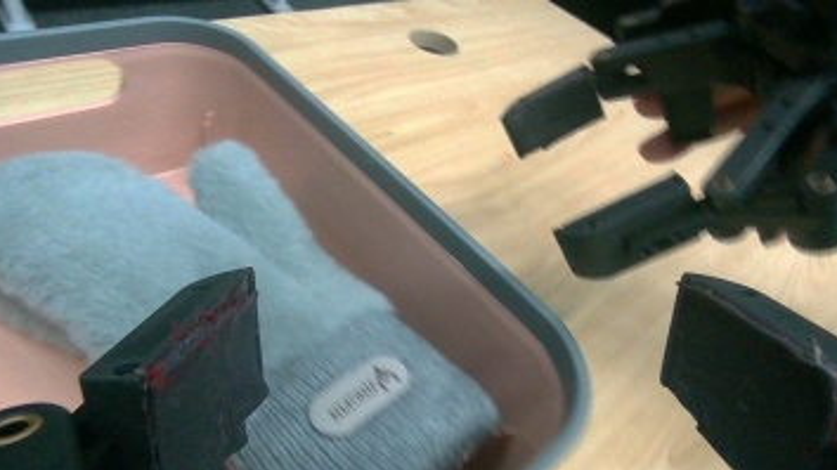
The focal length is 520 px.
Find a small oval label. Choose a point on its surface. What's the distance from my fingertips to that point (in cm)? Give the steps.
Where the fingertips would meet: at (460, 317), depth ≈ 11.4 cm
Small oval label: at (362, 393), depth ≈ 16.5 cm
Forward = object depth − fingertip depth = 16.5 − 11.4 = 5.1 cm
Right of the fingertips ≈ -2.7 cm
Down from the fingertips ≈ 2.8 cm
Distance = √(forward² + right² + down²) = √(5.1² + (-2.7)² + 2.8²) = 6.4 cm
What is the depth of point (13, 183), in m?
0.184
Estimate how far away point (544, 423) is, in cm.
18.0
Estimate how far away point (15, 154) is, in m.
0.243
